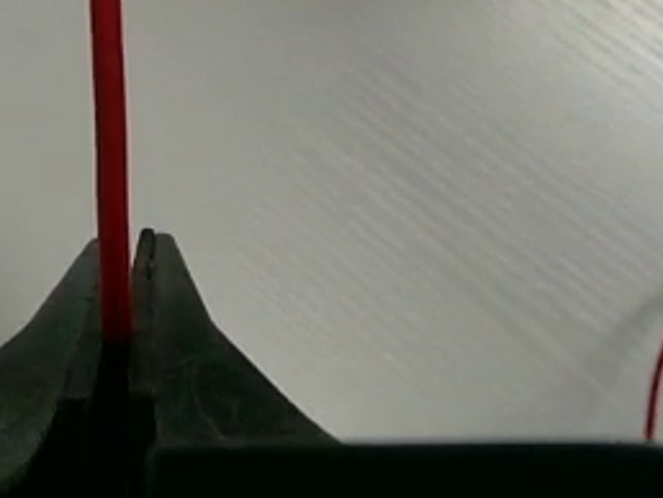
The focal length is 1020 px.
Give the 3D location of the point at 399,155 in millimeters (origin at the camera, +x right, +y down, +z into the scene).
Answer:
(23, -33, 361)

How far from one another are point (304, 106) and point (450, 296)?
83 mm

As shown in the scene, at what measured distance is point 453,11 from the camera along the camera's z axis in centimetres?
35.4

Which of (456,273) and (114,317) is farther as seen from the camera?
(456,273)

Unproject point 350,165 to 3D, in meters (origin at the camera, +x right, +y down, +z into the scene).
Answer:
(0.006, -0.030, 0.361)

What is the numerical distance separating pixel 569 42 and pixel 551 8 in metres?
0.013

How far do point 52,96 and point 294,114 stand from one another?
0.285 feet

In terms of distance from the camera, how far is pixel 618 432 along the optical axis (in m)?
0.378

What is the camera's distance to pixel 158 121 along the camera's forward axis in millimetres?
356

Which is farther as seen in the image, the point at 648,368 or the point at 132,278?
the point at 648,368

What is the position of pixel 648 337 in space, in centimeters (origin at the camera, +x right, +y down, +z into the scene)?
(10.6, 2.9, 37.3)

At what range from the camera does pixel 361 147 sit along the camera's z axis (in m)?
0.360

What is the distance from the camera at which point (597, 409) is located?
376mm

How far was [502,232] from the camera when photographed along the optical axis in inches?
14.41

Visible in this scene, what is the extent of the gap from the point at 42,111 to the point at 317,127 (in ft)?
0.324

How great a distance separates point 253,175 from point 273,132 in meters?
0.017

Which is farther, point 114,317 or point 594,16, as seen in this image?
point 594,16

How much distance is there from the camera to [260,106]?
0.357 m

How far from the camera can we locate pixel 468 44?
1.168 ft

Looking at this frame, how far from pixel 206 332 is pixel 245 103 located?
260 millimetres

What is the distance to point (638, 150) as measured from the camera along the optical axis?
1.192ft
